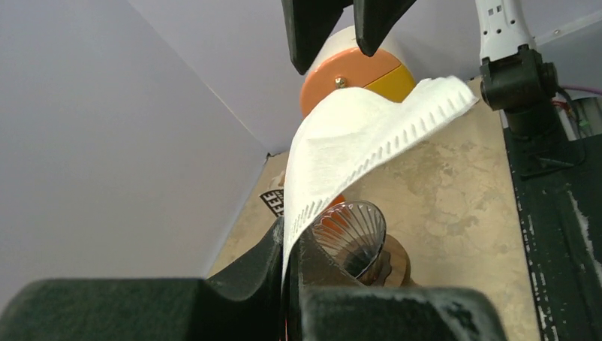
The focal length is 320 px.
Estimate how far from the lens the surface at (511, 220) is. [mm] 438 mm.
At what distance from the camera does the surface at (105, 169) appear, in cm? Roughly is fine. 74 cm.
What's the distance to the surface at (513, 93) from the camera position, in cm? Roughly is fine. 43 cm.
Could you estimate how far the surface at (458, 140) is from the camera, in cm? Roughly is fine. 61 cm.
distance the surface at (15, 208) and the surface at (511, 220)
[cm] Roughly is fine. 84 cm.
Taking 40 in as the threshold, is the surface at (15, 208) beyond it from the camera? No.
